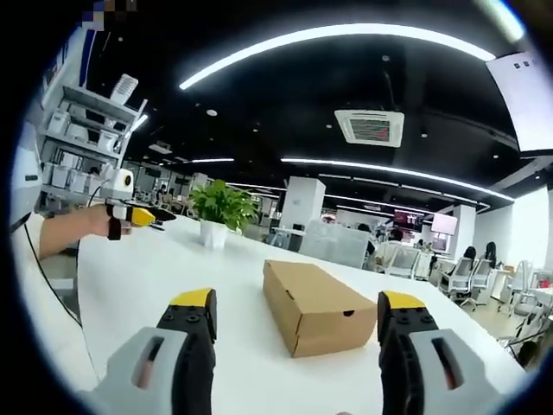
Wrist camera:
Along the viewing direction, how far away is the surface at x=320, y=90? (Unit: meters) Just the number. 2.06
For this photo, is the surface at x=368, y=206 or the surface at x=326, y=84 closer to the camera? surface at x=326, y=84
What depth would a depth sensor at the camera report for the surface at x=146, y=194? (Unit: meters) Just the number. 4.54
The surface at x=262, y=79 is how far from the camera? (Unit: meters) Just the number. 2.00
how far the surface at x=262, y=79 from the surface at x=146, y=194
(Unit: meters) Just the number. 5.17
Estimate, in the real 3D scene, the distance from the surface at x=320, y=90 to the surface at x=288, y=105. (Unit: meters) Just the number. 0.63
